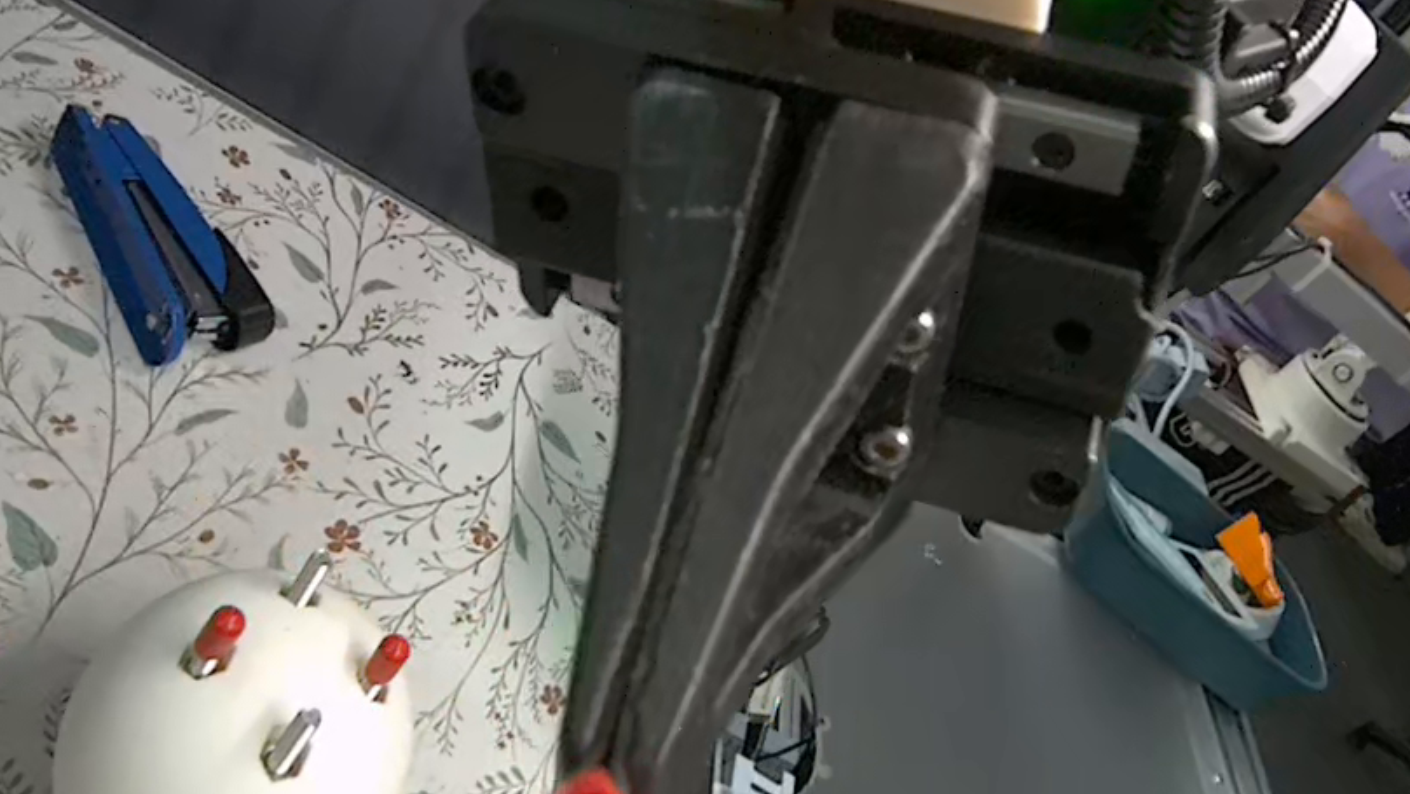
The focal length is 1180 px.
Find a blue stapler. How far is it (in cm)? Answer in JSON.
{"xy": [187, 287], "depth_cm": 60.4}
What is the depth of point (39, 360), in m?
0.554
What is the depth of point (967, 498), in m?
0.178
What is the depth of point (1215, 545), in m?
1.046
